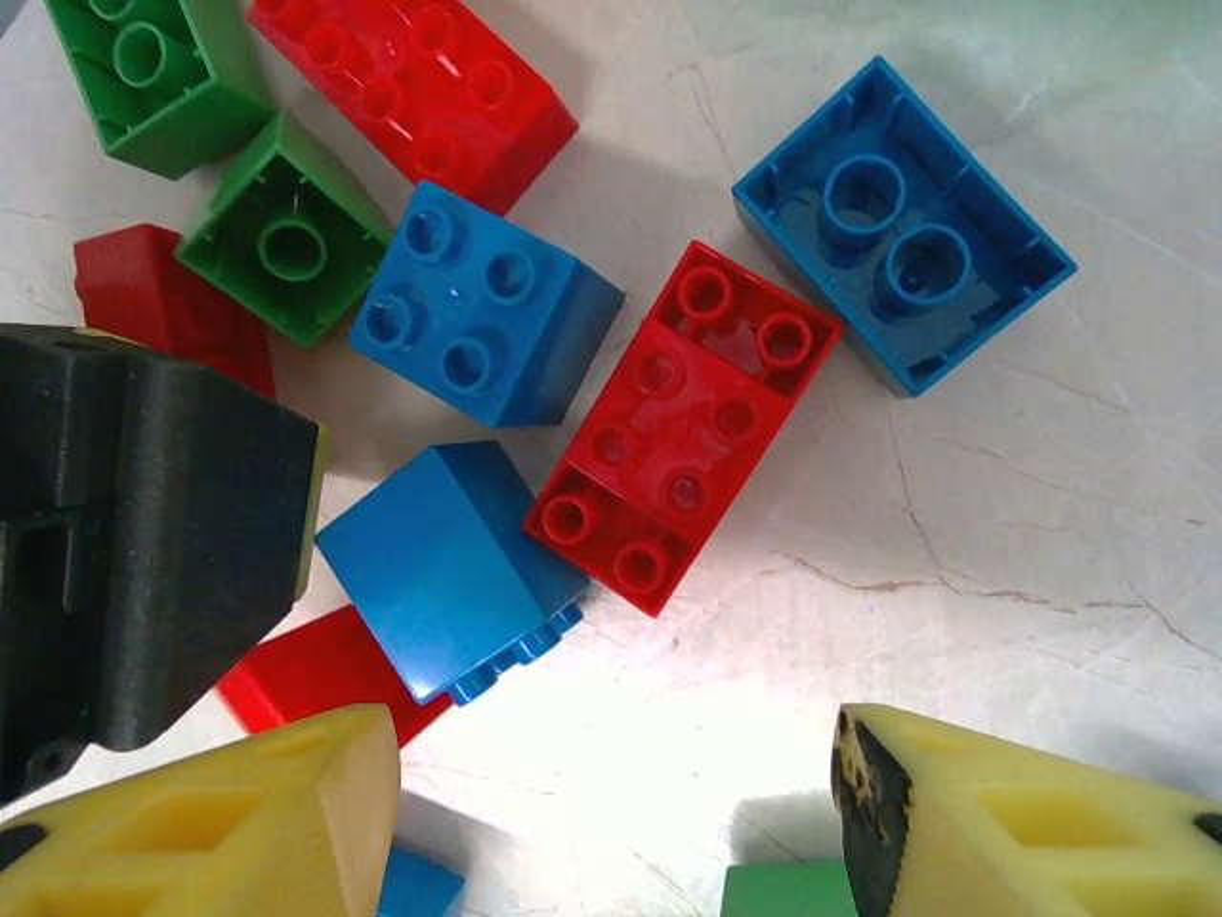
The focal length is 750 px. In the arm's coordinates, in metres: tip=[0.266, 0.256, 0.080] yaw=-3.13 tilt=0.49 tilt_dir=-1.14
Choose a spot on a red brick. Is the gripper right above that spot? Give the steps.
Red brick: at (688, 421)
Where the gripper would land: (681, 622)
Offset right in the picture: about 0.004 m
Offset up in the picture: about 0.042 m
Picture right, in the arm's axes = (cos(yaw), sin(yaw)) = (cos(-3.13), sin(-3.13)) = (-1.000, -0.012)
Picture up, in the arm's axes = (-sin(yaw), cos(yaw)) = (0.012, -1.000)
Move = offset right * picture right + offset up * picture up = 0.004 * (-1.000, -0.012) + 0.042 * (0.012, -1.000) = (-0.003, -0.042) m
Target = tip + move = (0.266, 0.256) + (-0.003, -0.042) = (0.263, 0.214) m
Distance to move = sqrt((-0.003)^2 + (-0.042)^2) = 0.042 m
Lined up (within 0.02 m)? 0.042 >= 0.02, so no
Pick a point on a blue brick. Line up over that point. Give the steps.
Blue brick: at (447, 564)
Where the gripper would land: (681, 622)
Offset right in the picture: about -0.039 m
Offset up in the picture: about 0.016 m
Picture right, in the arm's axes = (cos(yaw), sin(yaw)) = (cos(-3.13), sin(-3.13)) = (-1.000, -0.012)
Picture up, in the arm's axes = (-sin(yaw), cos(yaw)) = (0.012, -1.000)
Move = offset right * picture right + offset up * picture up = -0.039 * (-1.000, -0.012) + 0.016 * (0.012, -1.000) = (0.039, -0.016) m
Target = tip + move = (0.266, 0.256) + (0.039, -0.016) = (0.305, 0.240) m
Distance to move = sqrt(0.039^2 + (-0.016)^2) = 0.042 m
Lined up before the move (within 0.02 m)? 0.042 >= 0.02, so no
